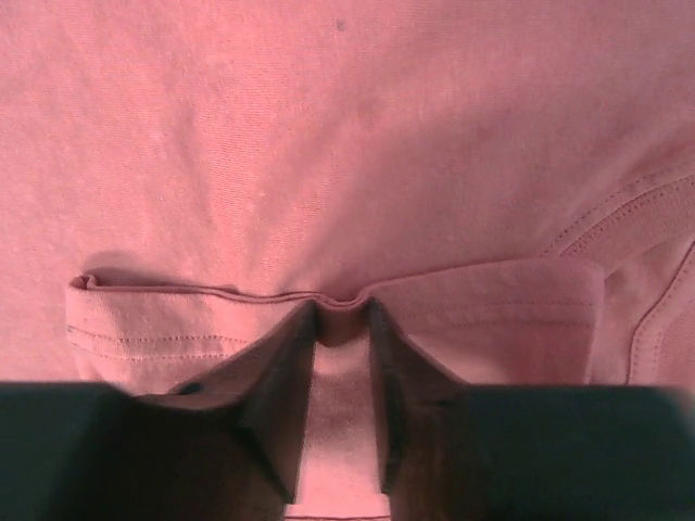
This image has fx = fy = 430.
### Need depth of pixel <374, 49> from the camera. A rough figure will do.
12 centimeters

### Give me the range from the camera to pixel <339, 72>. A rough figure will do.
12 centimeters

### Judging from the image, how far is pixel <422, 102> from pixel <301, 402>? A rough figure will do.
9 centimeters

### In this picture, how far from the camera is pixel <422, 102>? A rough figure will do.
12 centimeters

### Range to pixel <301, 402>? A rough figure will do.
11 centimeters

